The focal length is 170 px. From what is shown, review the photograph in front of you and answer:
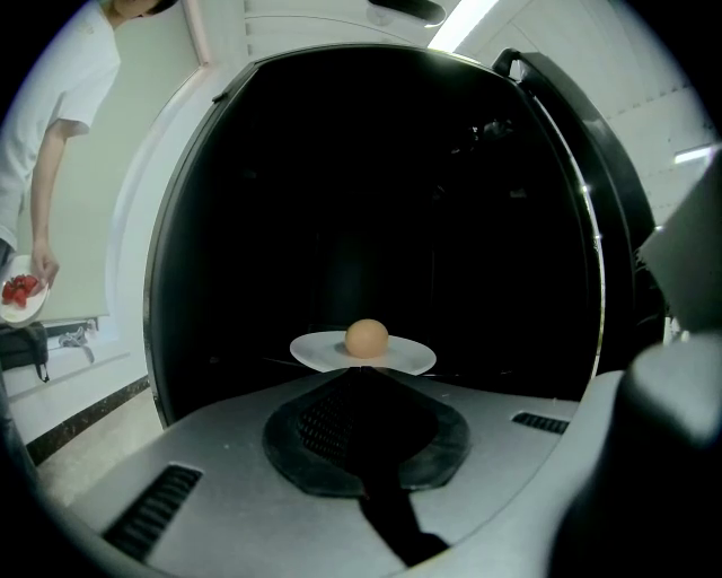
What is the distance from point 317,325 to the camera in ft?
1.224

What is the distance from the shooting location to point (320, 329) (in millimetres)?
369

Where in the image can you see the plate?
(408, 356)
